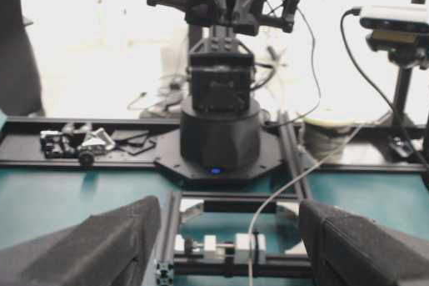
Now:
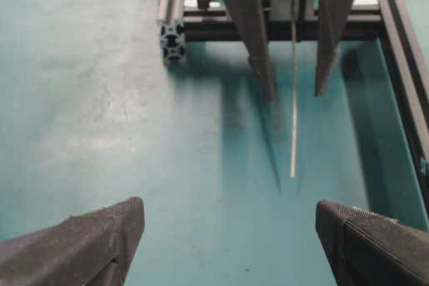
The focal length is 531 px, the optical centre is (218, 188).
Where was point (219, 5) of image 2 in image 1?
[199, 250]
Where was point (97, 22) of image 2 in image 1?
hidden
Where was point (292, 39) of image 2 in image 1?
[250, 275]
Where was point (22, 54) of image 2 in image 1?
hidden
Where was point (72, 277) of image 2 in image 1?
on the gripper
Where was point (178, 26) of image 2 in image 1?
[169, 264]
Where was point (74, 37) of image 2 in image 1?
hidden
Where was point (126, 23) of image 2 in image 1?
hidden
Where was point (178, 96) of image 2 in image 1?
out of view
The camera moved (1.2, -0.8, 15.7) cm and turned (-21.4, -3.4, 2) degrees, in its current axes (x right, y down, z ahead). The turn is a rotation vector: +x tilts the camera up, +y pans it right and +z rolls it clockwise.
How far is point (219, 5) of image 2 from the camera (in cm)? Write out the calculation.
In image 1: (199, 250)
Lens distortion: small
Corrected for the turn = (199, 250) rotated by (21.4, 3.4, -2) degrees = (229, 48)
Shift in y = 48 - 5 = 43 px
Pixels from centre = 48 - 188 = -140 px
Depth = (focal length × move down - pixels from centre × move ahead) / shift = (531 × (-0.8) - (-140) × 15.7) / 43 = (-424.8 - (-2198)) / 43 = 1773.2 / 43 = 41.2 cm
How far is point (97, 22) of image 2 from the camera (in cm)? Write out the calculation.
In image 1: hidden, so can't triangulate
Depth by eye ≈ 46.0 cm
